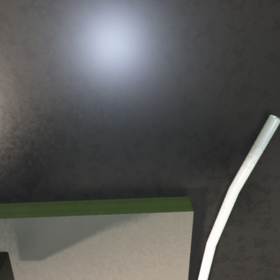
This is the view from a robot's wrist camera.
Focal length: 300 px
depth from camera for the surface at (x=44, y=258)
Round it. Answer: 5 in
The surface at (x=278, y=65) is how far from the camera? Round it. Answer: 4 in
The surface at (x=107, y=19) vs the surface at (x=15, y=180): is the first one farther from the camera? (yes/no) Answer: No
So how far away from us is the surface at (x=277, y=76) in this picture? Round it. Answer: 4 in
depth of the surface at (x=43, y=62)
Round it. Answer: 4 in
Checking: how far is the surface at (x=104, y=216) from my camera right now? Round it. Answer: 4 in
